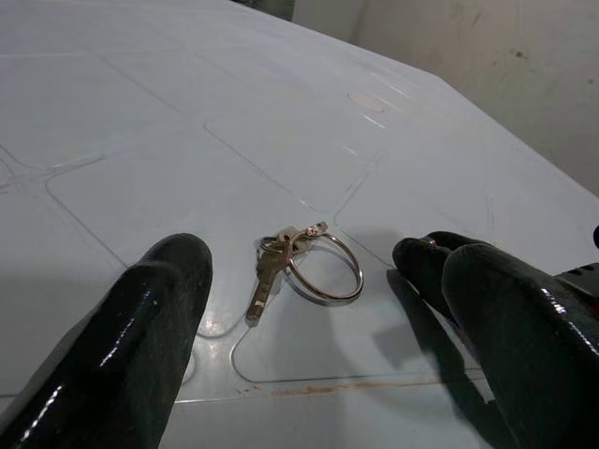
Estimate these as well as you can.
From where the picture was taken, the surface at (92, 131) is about 0.199 m away.
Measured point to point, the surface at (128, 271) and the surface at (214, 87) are 0.281 m apart.
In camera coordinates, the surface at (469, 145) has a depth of 0.475 m.
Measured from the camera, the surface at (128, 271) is 0.072 m away.
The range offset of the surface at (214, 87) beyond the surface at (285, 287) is 0.163 m.
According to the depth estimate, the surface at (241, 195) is 0.202 m from the camera.
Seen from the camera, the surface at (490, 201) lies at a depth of 0.335 m.
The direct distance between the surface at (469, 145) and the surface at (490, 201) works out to 0.165 m.
